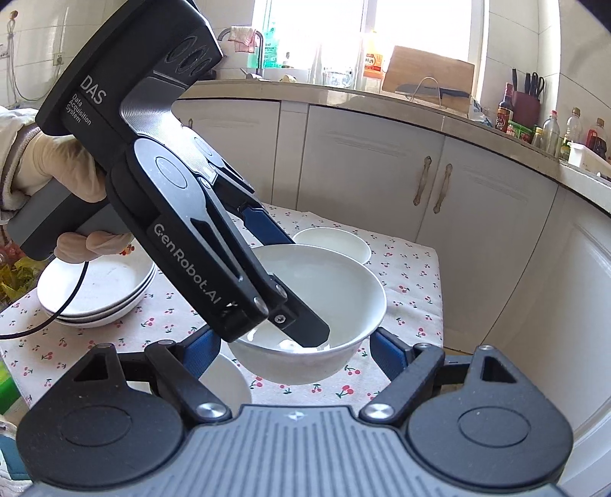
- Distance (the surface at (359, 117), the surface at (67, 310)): 76.1 cm
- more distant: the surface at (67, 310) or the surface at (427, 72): The surface at (427, 72)
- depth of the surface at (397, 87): 90.6 cm
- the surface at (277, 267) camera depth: 18.9 cm
